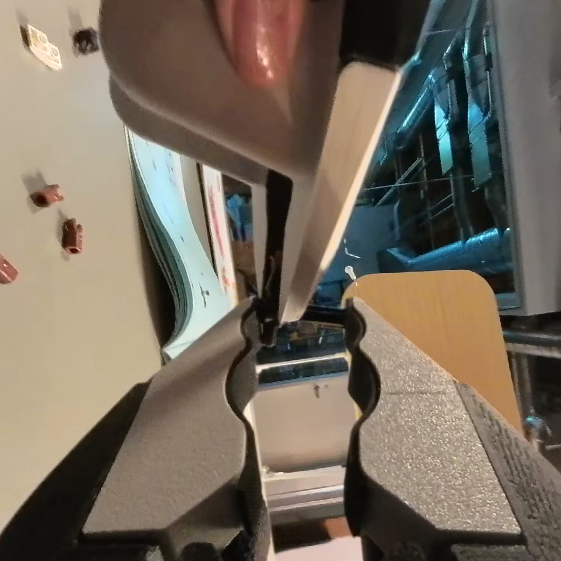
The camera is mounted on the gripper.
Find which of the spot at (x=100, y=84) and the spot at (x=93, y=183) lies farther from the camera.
the spot at (x=100, y=84)

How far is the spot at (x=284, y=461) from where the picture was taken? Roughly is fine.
about 402 cm

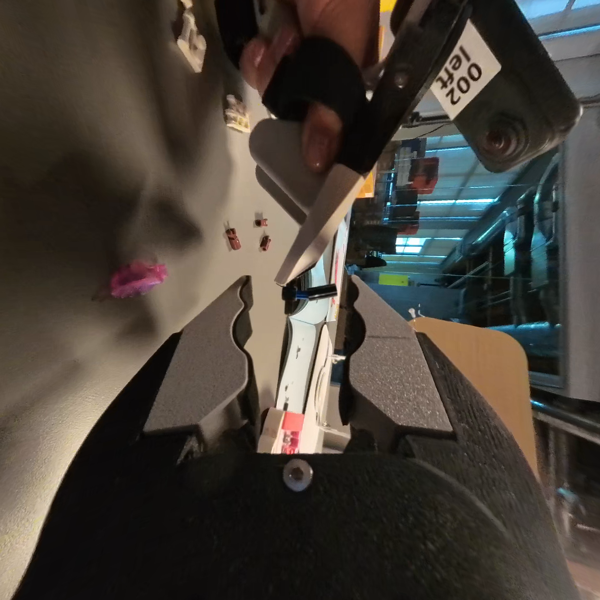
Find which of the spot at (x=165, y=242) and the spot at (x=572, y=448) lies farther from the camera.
the spot at (x=572, y=448)

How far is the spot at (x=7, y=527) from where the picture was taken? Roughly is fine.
about 8 cm

